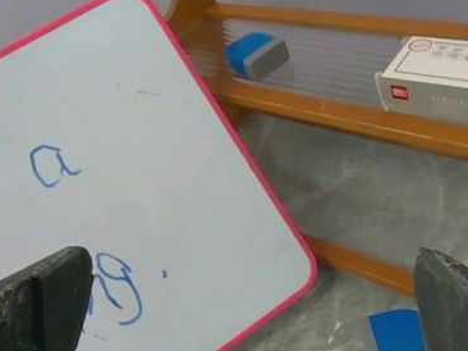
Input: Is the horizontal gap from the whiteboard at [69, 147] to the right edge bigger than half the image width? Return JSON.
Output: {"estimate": "yes"}
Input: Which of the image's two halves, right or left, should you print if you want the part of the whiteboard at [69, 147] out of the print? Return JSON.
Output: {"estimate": "right"}
